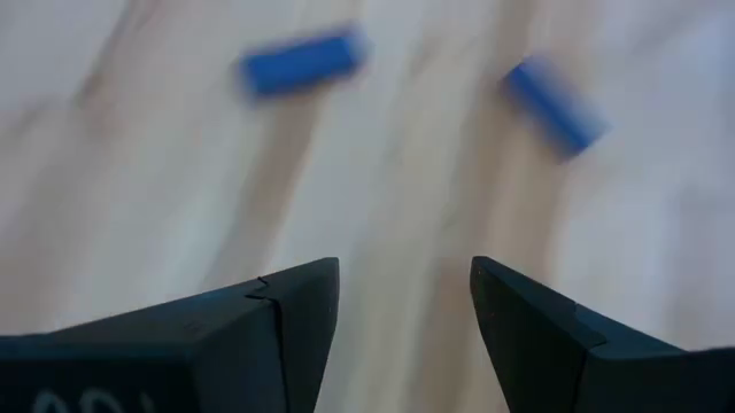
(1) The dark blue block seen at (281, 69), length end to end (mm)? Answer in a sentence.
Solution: Lengthwise, the dark blue block seen at (281, 69) comes in at around 71 mm.
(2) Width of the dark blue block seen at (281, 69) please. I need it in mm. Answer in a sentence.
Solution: From the image, the width of the dark blue block seen at (281, 69) is estimated at 26 mm.
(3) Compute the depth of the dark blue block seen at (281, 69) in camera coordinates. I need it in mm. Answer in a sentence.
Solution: The dark blue block seen at (281, 69) appears at a camera distance of 221 mm.
